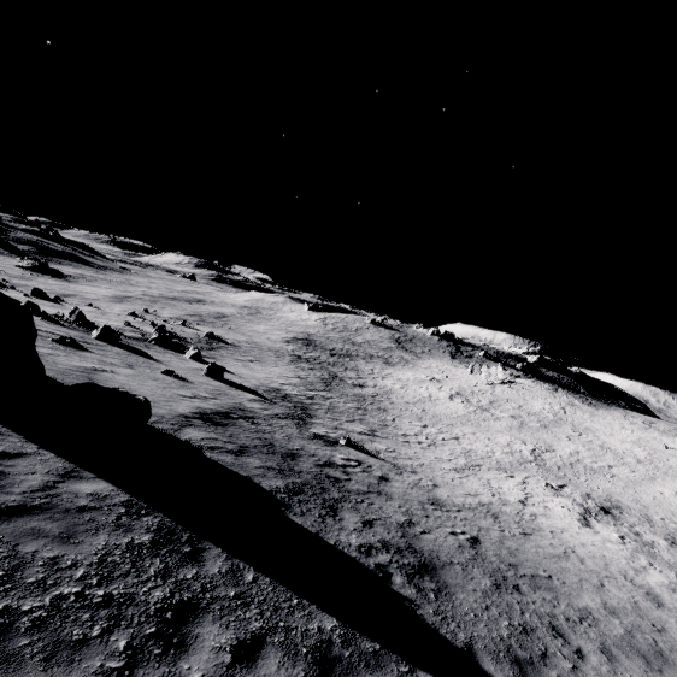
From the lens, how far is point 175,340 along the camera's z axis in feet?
146

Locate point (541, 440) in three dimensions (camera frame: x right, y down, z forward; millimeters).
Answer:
(19227, 9654, 36318)

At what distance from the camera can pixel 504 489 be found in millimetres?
21392

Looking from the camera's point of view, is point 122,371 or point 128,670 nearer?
point 128,670

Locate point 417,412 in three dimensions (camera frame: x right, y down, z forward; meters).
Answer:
(8.41, 7.88, 40.92)

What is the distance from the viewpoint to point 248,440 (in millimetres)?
14551

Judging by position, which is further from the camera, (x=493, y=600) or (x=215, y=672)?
(x=493, y=600)

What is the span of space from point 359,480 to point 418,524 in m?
3.08

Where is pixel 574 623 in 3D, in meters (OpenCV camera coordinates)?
(5.67, 6.84, 9.38)

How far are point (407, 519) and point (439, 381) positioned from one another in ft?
173

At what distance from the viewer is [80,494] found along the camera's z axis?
7.26 meters

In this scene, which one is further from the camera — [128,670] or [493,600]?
[493,600]

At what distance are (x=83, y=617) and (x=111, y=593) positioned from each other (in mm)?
496

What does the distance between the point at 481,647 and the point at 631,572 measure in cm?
1048

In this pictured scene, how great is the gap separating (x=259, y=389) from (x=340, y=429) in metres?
8.84

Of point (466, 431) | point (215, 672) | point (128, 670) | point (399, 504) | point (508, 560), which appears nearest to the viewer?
point (128, 670)

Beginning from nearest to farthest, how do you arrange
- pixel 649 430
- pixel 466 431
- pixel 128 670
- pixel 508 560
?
1. pixel 128 670
2. pixel 508 560
3. pixel 466 431
4. pixel 649 430

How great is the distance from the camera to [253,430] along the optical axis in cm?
1626

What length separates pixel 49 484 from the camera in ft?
23.6

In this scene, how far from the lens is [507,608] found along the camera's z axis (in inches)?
358

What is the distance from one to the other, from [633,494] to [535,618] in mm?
22570

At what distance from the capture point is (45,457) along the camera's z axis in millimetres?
8038

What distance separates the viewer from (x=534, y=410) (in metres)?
48.6
